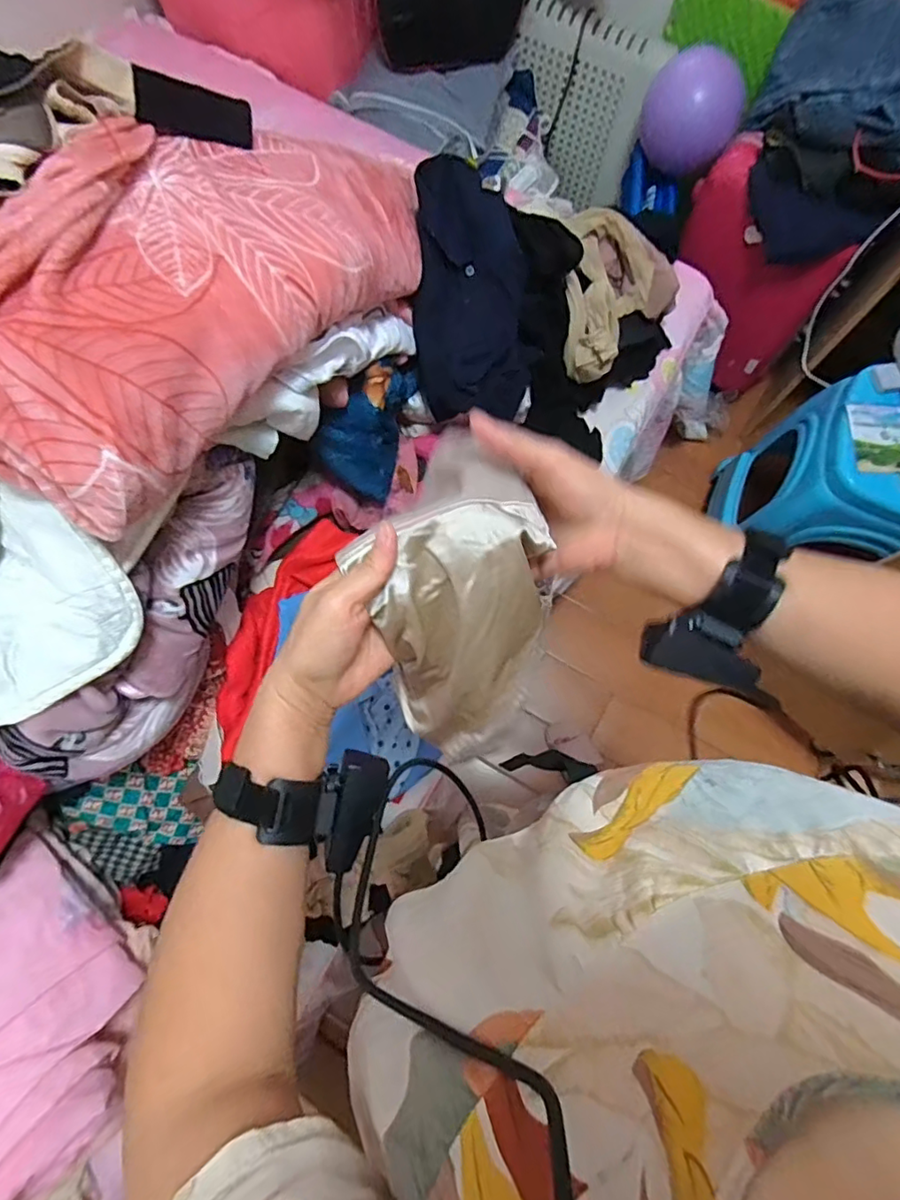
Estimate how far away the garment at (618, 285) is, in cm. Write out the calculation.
Edges: (598, 207), (600, 381)
True size ≈ 28.8 cm
Apparent size = √((600 - 598)² + (381 - 207)²) = 174 px
Focal length ≈ 560 px
Distance = focal length × true size / apparent size = 560 × 28.8 / 174 = 92.7 cm
